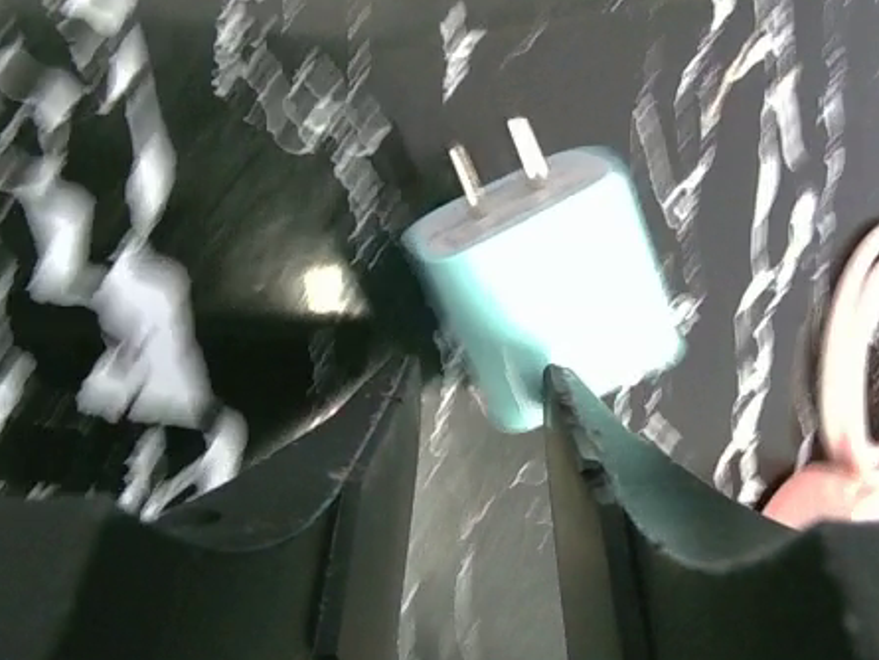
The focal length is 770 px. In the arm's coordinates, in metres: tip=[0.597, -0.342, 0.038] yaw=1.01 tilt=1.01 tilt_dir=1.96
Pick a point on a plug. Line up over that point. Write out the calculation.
Plug: at (548, 285)
Where the gripper would land: (468, 378)
Offset right in the image ≈ 0.008 m
Offset up in the image ≈ 0.019 m
Image right, in the arm's axes = (cos(yaw), sin(yaw)) = (cos(1.01), sin(1.01)) = (0.532, 0.847)
Image up, in the arm's axes = (-sin(yaw), cos(yaw)) = (-0.847, 0.532)
Move = offset right · image right + offset up · image up = 0.008 · (0.532, 0.847) + 0.019 · (-0.847, 0.532) = (-0.012, 0.017) m
Goal = tip + move = (0.597, -0.342) + (-0.012, 0.017) = (0.585, -0.325) m
Length of the move = √((-0.012)² + 0.017²) = 0.021 m
Lined up to begin with (within 0.02 m)? 0.021 ≥ 0.02, so no
